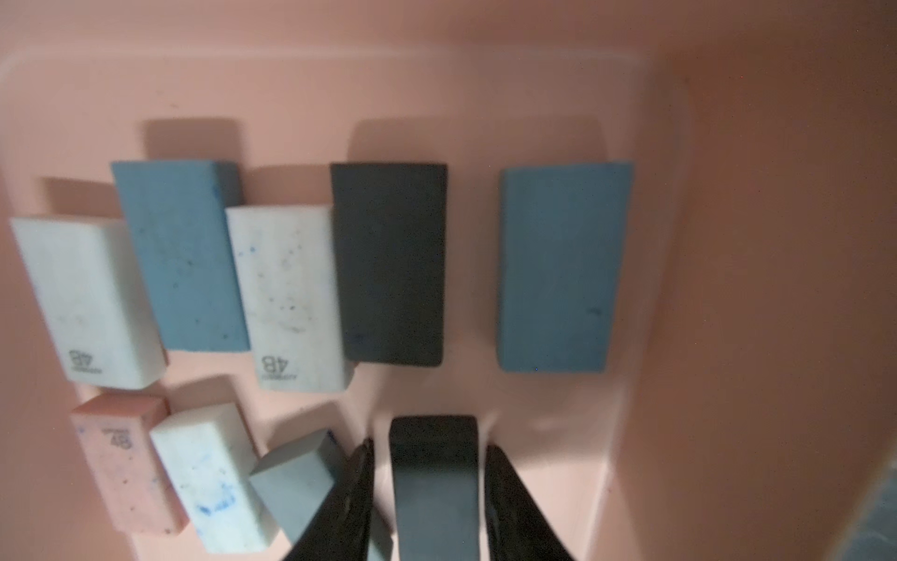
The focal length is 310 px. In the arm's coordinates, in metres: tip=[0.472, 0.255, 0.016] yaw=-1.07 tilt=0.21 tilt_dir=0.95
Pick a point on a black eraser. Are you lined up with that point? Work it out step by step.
Black eraser: pixel (431, 486)
Going straight down, the gripper lands at: (434, 460)
Offset right in the picture ≈ 0.000 m
Offset up in the picture ≈ 0.001 m
Picture right, in the arm's axes = (cos(yaw), sin(yaw)) = (cos(-1.07), sin(-1.07)) = (0.480, -0.877)
Picture up, in the arm's axes = (-sin(yaw), cos(yaw)) = (0.877, 0.480)
Move = offset right × picture right + offset up × picture up = 0.000 × (0.480, -0.877) + 0.001 × (0.877, 0.480) = (0.001, 0.000) m
New position = tip + move = (0.472, 0.255) + (0.001, 0.000) = (0.473, 0.255) m
Distance to move = √(0.001² + 0.000²) = 0.001 m
Lined up (within 0.02 m)? 0.001 < 0.02, so yes
